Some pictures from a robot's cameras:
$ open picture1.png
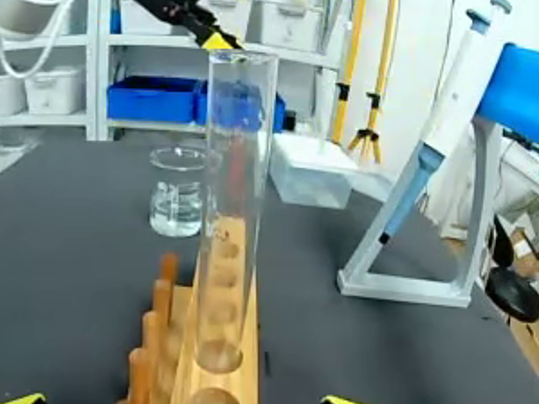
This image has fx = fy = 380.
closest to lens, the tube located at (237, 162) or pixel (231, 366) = the tube located at (237, 162)
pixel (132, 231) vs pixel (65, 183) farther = pixel (65, 183)
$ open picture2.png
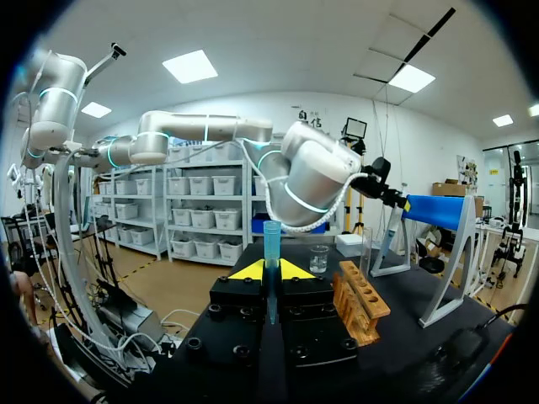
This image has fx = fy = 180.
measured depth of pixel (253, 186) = 84.9 inches
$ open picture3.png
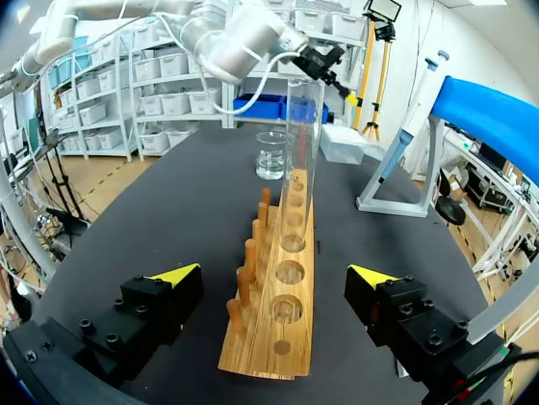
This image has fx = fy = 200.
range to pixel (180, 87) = 79.7 inches
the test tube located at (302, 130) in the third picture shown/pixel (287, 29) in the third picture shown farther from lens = pixel (287, 29) in the third picture shown
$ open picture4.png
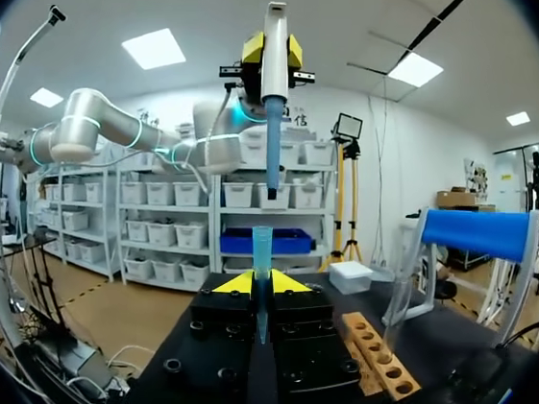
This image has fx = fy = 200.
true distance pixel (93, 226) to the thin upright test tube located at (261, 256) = 136.9 inches
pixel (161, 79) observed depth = 82.4 inches
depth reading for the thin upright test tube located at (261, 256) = 4.3 inches
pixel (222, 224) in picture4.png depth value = 85.3 inches
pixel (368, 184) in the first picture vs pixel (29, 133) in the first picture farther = pixel (29, 133) in the first picture
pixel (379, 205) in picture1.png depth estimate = 23.7 inches
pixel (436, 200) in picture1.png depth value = 106.5 inches
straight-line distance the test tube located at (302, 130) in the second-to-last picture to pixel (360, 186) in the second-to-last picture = 14.1 inches
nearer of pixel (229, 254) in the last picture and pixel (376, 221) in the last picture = pixel (229, 254) in the last picture
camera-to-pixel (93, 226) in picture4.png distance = 88.6 inches
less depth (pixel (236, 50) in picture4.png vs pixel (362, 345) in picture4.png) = pixel (362, 345) in picture4.png
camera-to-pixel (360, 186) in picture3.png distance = 16.4 inches
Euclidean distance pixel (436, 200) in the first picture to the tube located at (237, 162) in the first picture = 113.9 inches
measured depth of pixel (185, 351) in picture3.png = 5.8 inches
